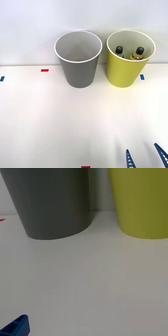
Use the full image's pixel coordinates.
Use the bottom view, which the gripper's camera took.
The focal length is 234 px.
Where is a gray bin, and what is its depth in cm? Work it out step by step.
Pixel: (43, 177)
Endpoints: (4, 183), (87, 174)
Apparent span = sqrt((87 - 4)^2 + (183 - 174)^2) = 83 px
Actual span: about 16.4 cm
Depth = focal length * actual span / apparent span = 234 * 16.4 / 83 = 46.2 cm
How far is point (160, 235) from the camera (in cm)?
45.1
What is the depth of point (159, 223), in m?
0.437
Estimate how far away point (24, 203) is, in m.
0.454
